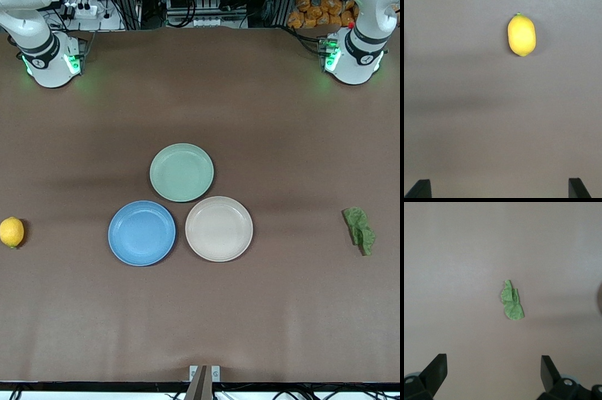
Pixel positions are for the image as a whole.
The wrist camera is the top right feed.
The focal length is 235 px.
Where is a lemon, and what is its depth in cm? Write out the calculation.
Pixel: (521, 35)
Opposite edges: (522, 14), (522, 56)
Apparent size = 56 - 14 = 42 px
Real size: about 8.7 cm
Distance = focal length * real size / apparent size = 235 * 8.7 / 42 = 48.7 cm
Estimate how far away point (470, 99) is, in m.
0.577
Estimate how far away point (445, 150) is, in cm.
61.5
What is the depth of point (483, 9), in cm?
51.8
